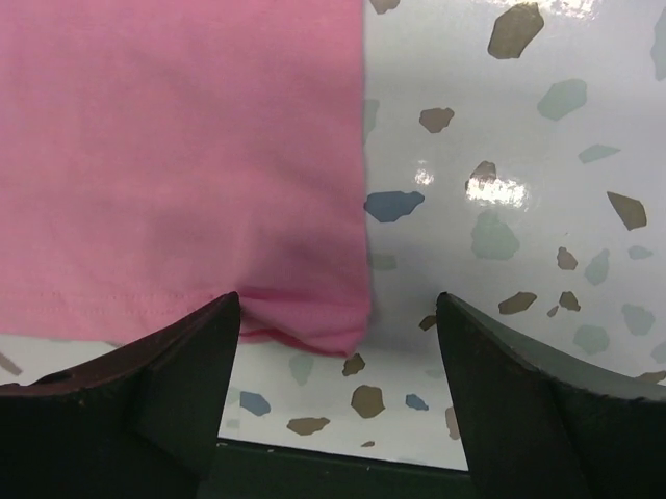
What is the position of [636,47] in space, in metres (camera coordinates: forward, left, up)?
(0.114, -0.083, 0.059)

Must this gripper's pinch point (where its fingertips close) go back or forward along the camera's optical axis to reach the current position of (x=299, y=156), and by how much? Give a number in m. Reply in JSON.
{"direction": "back", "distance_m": 0.018}

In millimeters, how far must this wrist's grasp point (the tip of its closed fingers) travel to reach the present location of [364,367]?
35

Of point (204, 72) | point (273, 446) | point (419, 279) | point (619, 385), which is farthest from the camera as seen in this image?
point (273, 446)

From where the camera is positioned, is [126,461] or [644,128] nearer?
[126,461]

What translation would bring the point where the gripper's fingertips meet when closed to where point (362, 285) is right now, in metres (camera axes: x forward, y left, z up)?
(0.001, -0.009, 0.007)

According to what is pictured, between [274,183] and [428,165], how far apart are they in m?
0.051

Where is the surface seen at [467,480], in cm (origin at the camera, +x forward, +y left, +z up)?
(19.1, -5.9, -10.6)

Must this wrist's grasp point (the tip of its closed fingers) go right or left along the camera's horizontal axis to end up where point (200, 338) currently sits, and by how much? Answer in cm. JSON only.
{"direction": "left", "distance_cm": 3.6}

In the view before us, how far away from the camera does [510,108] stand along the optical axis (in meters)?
0.122

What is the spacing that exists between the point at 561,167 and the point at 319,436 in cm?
14.7

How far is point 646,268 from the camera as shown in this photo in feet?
0.467

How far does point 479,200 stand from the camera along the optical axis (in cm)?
13.5

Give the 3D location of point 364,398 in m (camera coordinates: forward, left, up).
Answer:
(0.175, -0.010, -0.061)

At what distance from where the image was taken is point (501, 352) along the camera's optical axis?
0.295ft

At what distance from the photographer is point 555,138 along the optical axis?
4.94 inches

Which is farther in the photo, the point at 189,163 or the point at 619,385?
the point at 189,163

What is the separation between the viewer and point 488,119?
0.407 feet

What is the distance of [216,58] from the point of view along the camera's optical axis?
0.120 m

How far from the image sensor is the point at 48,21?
0.118 m

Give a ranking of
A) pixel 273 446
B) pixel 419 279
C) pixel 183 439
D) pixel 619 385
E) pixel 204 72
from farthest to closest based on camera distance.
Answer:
pixel 273 446
pixel 419 279
pixel 204 72
pixel 183 439
pixel 619 385

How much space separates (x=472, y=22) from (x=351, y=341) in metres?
0.114

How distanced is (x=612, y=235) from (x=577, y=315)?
0.033 meters

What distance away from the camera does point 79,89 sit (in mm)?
126

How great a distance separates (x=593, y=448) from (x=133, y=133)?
0.143 m

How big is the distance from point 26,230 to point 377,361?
14.1 centimetres

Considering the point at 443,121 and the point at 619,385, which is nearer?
the point at 619,385
